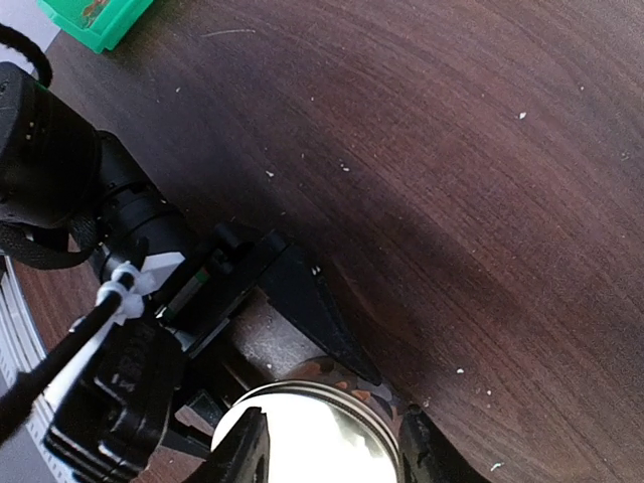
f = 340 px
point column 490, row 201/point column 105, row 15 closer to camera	point column 490, row 201
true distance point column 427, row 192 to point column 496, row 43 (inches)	4.6
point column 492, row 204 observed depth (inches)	6.8
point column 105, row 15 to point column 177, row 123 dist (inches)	6.6
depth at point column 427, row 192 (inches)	7.2
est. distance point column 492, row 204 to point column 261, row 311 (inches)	5.8
